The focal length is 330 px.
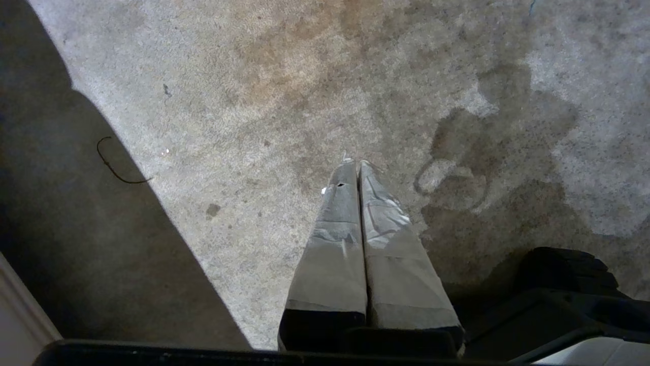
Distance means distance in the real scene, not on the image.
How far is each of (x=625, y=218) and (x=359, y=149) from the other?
42.0 cm

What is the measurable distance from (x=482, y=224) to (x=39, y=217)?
704 millimetres

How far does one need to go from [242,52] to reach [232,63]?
0.072 feet

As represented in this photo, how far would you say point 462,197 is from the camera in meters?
0.497

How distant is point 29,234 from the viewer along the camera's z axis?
0.534 metres

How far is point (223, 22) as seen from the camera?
45.7 centimetres

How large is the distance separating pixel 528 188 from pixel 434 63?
23.5 cm

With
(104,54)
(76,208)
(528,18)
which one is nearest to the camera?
(528,18)

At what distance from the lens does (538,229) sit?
504 millimetres

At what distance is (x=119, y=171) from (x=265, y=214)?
236mm

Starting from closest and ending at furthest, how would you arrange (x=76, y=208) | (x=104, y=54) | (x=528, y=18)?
(x=528, y=18) < (x=104, y=54) < (x=76, y=208)

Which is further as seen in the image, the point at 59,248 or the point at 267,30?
the point at 59,248

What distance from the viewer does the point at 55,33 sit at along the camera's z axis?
1.538 feet

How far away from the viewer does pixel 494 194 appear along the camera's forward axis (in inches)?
19.47

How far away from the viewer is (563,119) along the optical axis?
1.533 ft

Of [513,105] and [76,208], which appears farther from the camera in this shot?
[76,208]

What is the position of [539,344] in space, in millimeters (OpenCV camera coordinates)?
(194, 141, 292)

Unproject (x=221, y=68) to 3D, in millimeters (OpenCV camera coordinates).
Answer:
(-148, -170, 470)

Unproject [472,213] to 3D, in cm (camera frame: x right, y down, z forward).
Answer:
(22.7, 4.0, 50.2)

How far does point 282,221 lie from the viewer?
51.4cm

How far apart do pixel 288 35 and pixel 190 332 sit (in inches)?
19.87

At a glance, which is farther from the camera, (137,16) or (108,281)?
(108,281)

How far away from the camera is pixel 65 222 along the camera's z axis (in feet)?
1.733
